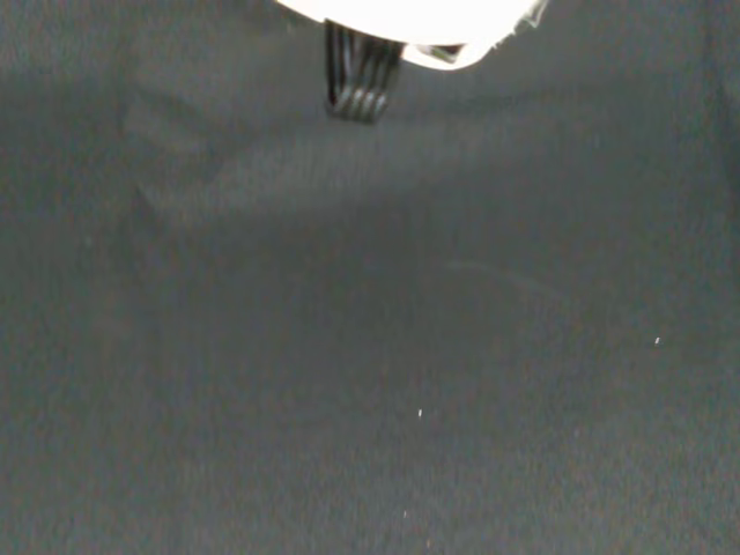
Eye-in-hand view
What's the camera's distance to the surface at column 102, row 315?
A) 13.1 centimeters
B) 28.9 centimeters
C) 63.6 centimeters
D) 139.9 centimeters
B
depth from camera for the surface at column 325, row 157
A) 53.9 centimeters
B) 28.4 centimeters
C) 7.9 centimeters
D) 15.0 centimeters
B
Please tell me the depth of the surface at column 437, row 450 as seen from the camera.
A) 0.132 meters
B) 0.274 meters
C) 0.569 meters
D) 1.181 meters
B
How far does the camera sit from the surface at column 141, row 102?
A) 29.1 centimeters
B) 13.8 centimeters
A
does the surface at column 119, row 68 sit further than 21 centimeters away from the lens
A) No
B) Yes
B
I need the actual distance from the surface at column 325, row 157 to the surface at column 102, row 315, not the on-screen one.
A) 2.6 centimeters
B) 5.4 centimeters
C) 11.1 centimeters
C
